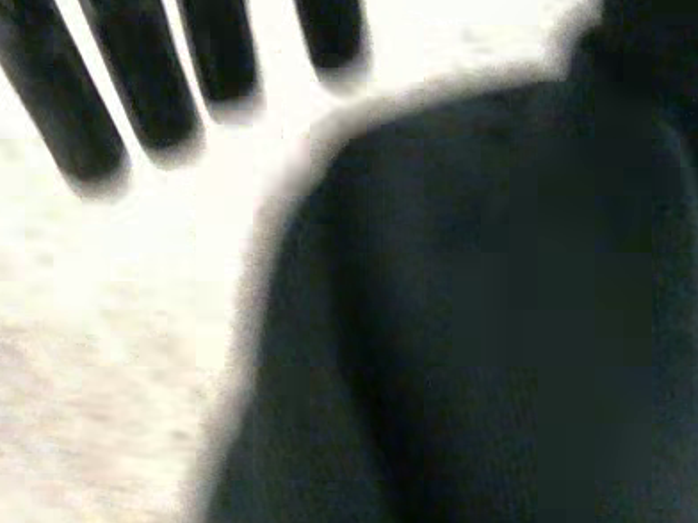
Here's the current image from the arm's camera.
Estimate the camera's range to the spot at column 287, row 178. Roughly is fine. Approximately 75 cm.
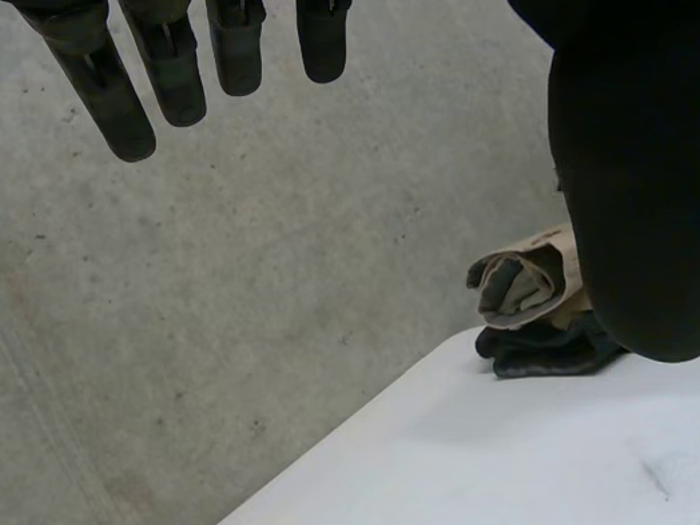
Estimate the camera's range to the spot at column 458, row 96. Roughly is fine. Approximately 123 cm.
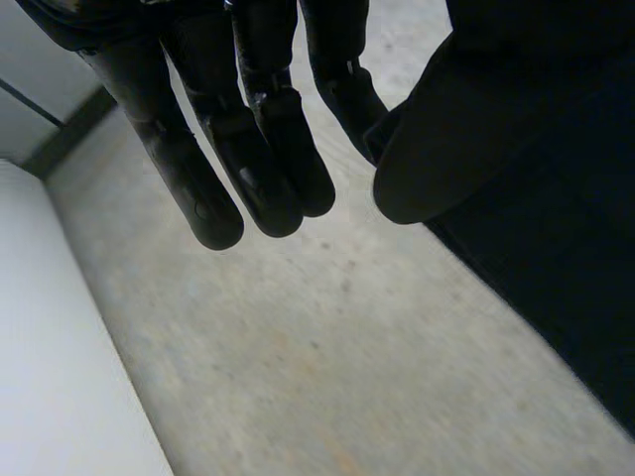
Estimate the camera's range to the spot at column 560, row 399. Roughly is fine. Approximately 45 cm.
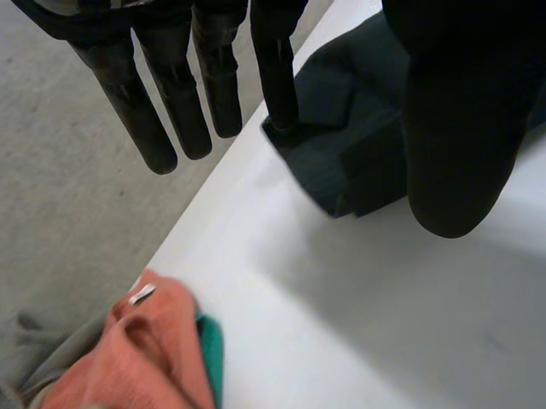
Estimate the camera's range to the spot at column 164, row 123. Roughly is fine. Approximately 55 cm.
